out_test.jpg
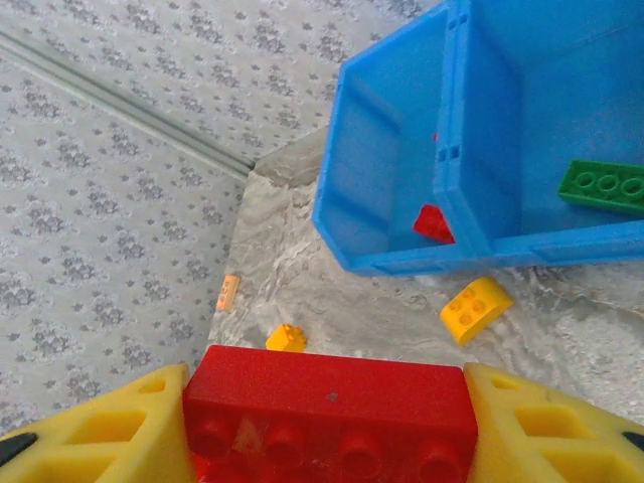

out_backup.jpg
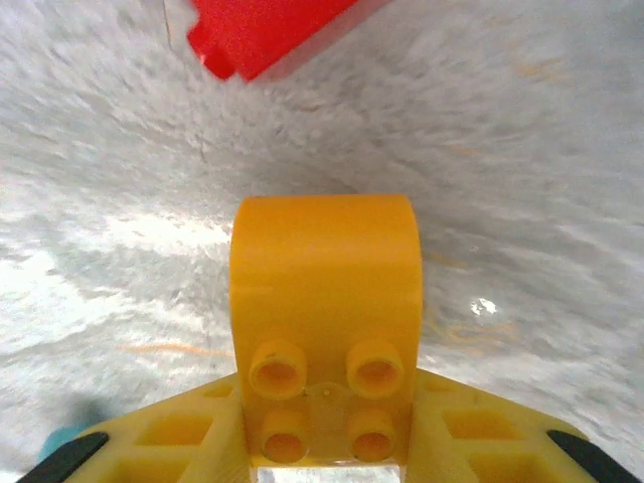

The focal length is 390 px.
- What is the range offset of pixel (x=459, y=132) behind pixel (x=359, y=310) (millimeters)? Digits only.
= 22
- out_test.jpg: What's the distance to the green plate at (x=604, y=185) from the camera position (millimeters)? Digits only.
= 298
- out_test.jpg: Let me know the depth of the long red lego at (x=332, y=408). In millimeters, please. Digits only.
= 75
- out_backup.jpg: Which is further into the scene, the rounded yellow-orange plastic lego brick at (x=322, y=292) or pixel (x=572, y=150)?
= pixel (x=572, y=150)
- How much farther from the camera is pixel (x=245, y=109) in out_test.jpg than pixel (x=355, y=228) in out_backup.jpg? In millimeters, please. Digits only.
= 610
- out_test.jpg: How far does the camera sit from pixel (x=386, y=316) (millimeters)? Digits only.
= 435
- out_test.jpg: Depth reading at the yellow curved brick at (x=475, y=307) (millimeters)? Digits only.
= 343
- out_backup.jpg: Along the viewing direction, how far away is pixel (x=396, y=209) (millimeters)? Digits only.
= 72
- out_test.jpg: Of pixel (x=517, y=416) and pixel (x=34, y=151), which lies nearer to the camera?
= pixel (x=517, y=416)
